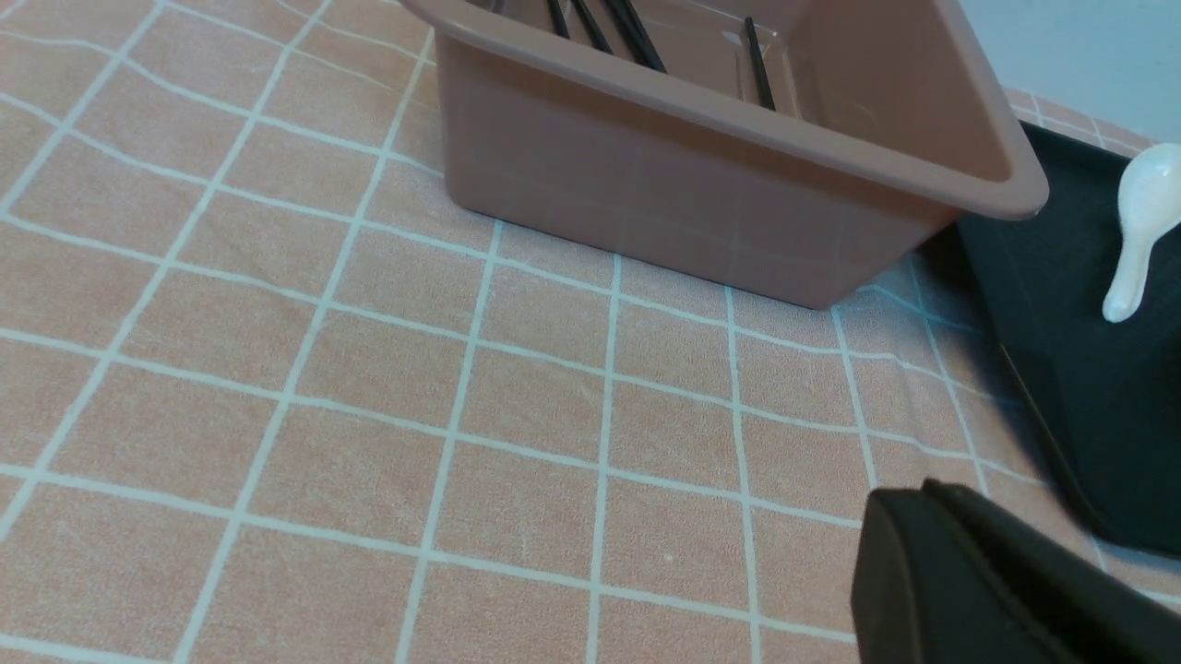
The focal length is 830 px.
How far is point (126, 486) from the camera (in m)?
0.20
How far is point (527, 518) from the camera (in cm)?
23.4
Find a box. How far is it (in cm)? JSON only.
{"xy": [702, 202], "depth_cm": 28.6}
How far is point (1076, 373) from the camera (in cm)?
36.2
